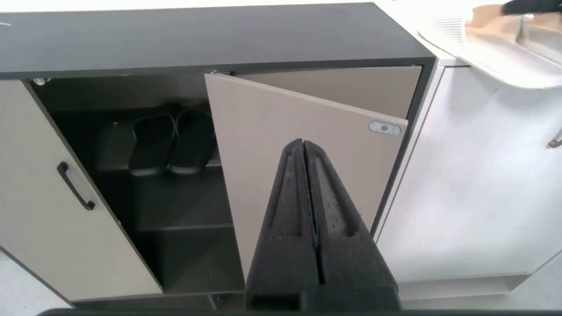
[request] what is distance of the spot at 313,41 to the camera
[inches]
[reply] 14.8 in from the camera.
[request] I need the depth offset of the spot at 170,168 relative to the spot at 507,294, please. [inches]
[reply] Looks like -19.6 in.
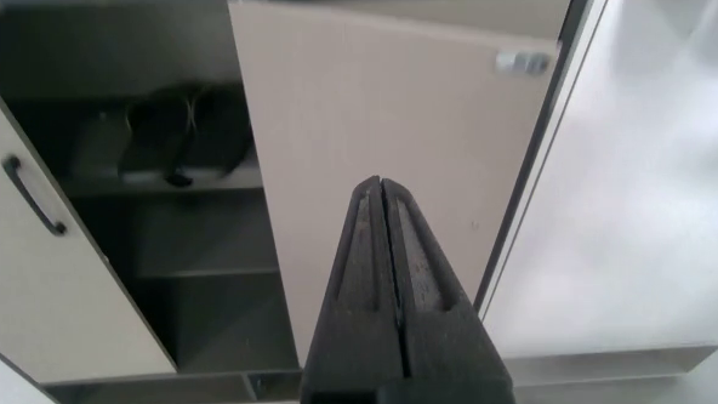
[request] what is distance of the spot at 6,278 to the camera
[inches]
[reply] 20.4 in from the camera.
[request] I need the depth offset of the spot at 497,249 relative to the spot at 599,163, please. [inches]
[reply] Looks like 4.1 in.
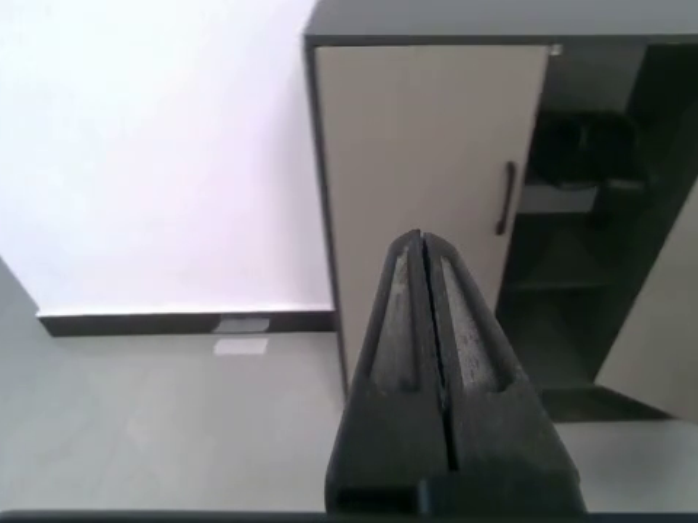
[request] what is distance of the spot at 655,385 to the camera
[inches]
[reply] 35.9 in from the camera.
